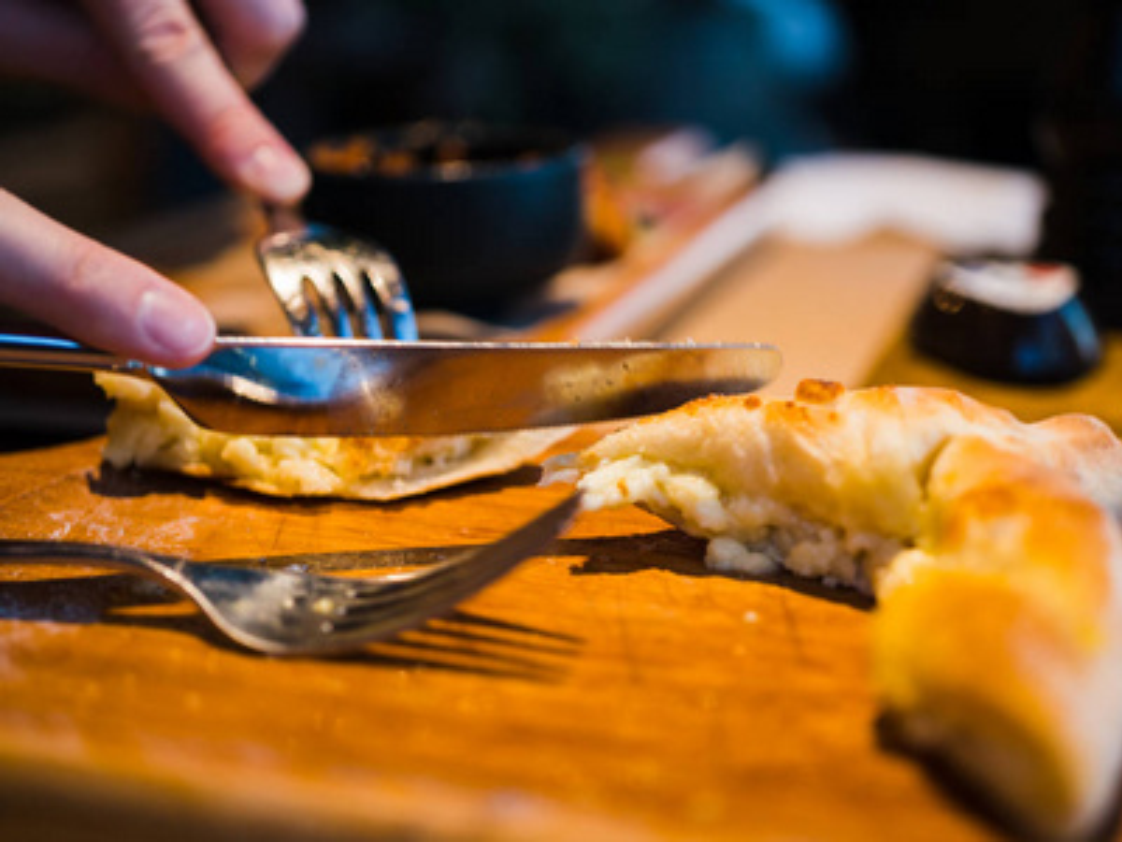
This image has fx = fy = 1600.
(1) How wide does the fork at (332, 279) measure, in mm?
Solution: 29 mm.
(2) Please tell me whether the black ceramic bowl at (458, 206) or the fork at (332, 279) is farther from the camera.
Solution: The black ceramic bowl.
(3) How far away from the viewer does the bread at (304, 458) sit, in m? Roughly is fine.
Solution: 0.36 m.
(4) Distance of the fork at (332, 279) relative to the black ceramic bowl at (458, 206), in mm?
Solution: 84 mm.
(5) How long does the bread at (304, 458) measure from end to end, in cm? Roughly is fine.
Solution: 10 cm.
